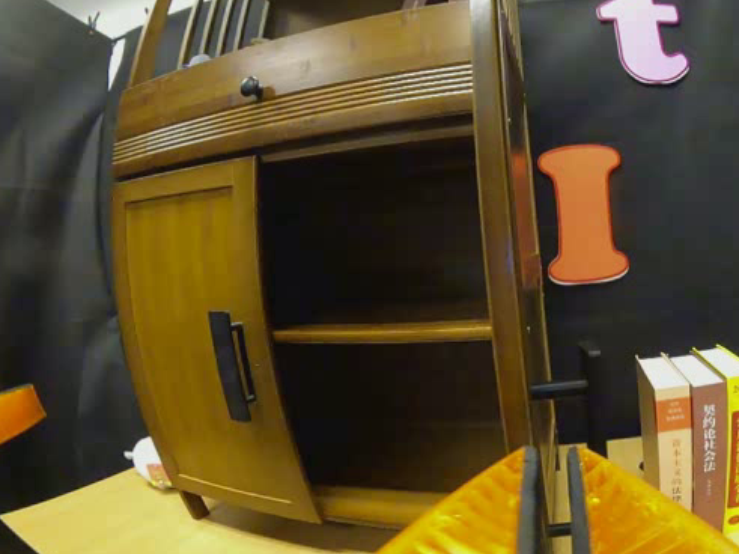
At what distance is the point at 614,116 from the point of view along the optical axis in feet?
2.847

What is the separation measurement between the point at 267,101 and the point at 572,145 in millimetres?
662

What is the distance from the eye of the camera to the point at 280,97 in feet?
1.788

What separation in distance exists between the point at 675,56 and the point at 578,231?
20.89 inches

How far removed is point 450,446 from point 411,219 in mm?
449

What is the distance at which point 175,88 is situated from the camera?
24.59 inches

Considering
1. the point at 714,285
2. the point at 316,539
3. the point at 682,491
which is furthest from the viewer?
the point at 714,285

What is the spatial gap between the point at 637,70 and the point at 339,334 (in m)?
0.901

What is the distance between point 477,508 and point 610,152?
954mm

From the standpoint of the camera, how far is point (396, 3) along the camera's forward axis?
0.894m

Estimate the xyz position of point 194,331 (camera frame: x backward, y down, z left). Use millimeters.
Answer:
(-623, 86, 243)

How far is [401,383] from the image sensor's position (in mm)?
910

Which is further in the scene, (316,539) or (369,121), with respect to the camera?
(316,539)

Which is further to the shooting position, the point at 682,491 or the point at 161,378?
the point at 161,378

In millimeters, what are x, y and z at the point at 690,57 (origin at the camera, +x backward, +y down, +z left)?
(-794, -568, -688)

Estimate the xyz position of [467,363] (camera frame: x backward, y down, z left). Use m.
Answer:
(-0.850, 0.180, -0.170)

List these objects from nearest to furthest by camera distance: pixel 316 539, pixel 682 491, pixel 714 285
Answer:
pixel 682 491
pixel 316 539
pixel 714 285

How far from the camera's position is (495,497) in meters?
0.113

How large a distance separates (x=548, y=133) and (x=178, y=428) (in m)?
0.943

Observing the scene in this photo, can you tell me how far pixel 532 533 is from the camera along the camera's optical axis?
0.092 m

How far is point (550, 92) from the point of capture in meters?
0.913

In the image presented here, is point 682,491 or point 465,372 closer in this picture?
point 682,491

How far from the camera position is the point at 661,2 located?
81.1cm
